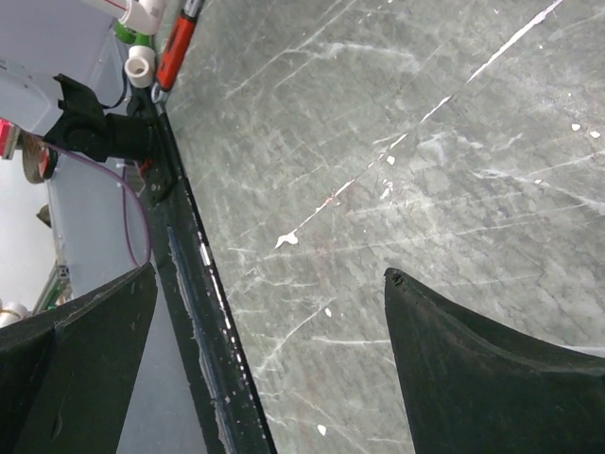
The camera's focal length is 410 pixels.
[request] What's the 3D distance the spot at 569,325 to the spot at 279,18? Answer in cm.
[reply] Around 37.0 cm
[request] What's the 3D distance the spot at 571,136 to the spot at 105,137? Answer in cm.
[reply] Around 51.0 cm
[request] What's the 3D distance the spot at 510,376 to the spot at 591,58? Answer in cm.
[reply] Around 24.6 cm
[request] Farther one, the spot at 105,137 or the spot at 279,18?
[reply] The spot at 105,137
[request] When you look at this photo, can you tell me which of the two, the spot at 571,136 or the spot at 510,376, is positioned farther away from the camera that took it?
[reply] The spot at 571,136
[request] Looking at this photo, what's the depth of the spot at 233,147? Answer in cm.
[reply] Around 47.0 cm
